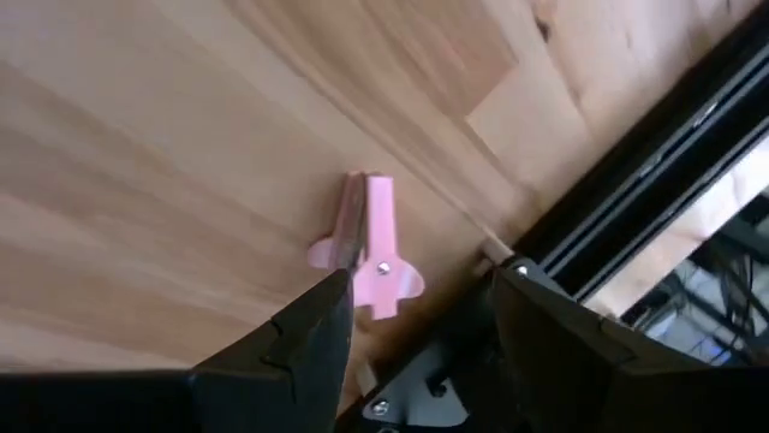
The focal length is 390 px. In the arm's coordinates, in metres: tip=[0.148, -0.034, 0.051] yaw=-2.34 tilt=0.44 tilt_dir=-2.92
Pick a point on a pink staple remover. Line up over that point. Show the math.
Pink staple remover: at (373, 248)
Spot straight below the gripper: (373, 196)
Gap right in the picture ≈ -0.004 m
Gap up in the picture ≈ -0.015 m
Picture right, in the arm's axes = (cos(yaw), sin(yaw)) = (cos(-2.34), sin(-2.34)) = (-0.696, -0.718)
Picture up, in the arm's axes = (-sin(yaw), cos(yaw)) = (0.718, -0.696)
Move = gap right × picture right + gap up × picture up = -0.004 × (-0.696, -0.718) + (-0.015) × (0.718, -0.696) = (-0.008, 0.013) m
New position = tip + move = (0.148, -0.034) + (-0.008, 0.013) = (0.140, -0.021) m
Length of the move = √((-0.008)² + 0.013²) = 0.015 m
Lined up to begin with (within 0.02 m)? 0.015 < 0.02, so yes
